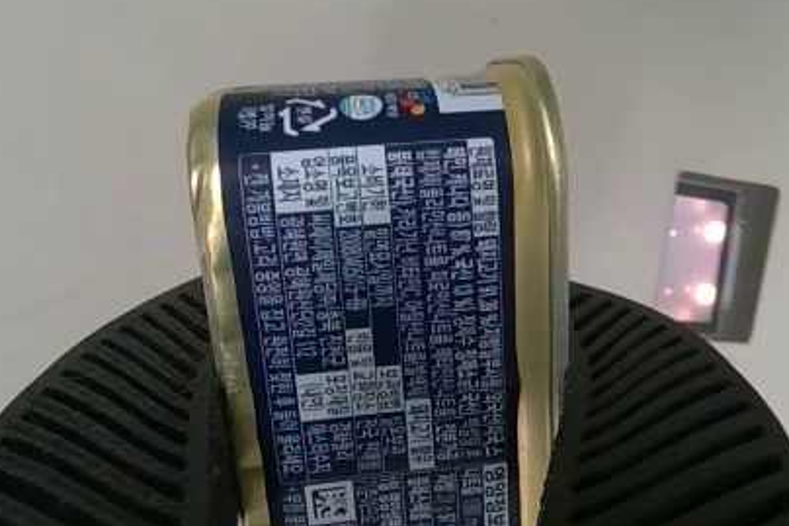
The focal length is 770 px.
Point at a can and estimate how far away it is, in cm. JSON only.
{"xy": [383, 219], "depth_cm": 9.4}
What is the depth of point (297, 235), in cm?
9.3
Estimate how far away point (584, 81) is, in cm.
25.3
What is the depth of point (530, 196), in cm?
9.5
